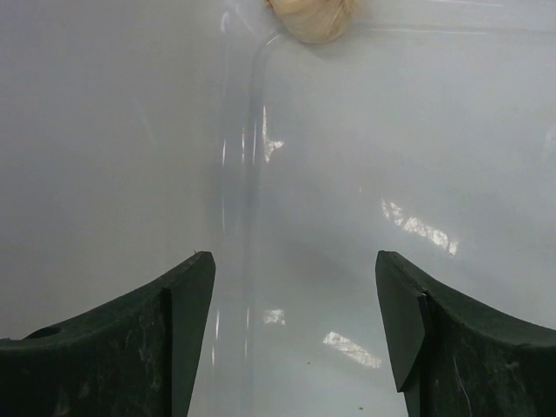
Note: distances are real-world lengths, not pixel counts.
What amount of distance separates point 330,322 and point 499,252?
4.29 inches

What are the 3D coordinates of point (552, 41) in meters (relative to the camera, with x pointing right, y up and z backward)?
(0.151, 0.092, -0.192)

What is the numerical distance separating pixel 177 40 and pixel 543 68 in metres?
0.207

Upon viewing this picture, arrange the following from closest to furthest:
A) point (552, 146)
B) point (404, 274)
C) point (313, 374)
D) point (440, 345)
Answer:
point (440, 345)
point (404, 274)
point (552, 146)
point (313, 374)

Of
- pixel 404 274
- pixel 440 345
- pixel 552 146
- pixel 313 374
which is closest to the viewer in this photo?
pixel 440 345

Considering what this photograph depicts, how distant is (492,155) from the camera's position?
20.4 centimetres

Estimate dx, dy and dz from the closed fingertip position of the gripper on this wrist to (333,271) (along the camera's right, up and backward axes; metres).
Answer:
(0.026, -0.019, -0.077)

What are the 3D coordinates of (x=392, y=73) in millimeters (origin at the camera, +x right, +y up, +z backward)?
(65, 76, -208)

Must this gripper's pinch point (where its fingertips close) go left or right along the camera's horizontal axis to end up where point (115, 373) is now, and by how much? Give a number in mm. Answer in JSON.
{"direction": "left", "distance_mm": 39}

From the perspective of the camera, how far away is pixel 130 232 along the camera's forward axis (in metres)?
0.242

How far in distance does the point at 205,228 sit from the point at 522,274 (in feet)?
0.628

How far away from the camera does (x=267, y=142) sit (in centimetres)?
22.3

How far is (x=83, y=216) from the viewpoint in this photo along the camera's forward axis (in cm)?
24.5

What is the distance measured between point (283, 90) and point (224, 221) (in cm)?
8.5

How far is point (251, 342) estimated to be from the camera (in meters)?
0.239

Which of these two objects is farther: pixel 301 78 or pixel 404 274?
pixel 301 78

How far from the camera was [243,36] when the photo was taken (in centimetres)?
21.8

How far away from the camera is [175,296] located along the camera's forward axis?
0.349 feet

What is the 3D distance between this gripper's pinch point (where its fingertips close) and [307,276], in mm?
83

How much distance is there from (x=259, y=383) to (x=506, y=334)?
8.13 inches

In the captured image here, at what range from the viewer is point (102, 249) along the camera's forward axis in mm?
246

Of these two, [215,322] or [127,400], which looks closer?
[127,400]

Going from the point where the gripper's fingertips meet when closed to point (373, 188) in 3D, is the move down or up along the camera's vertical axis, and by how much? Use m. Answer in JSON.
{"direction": "up", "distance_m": 0.031}

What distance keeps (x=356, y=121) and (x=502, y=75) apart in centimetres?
8.5

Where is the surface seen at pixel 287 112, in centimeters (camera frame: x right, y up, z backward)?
(0.6, 5.6, -21.9)

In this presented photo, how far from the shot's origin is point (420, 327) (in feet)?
0.295
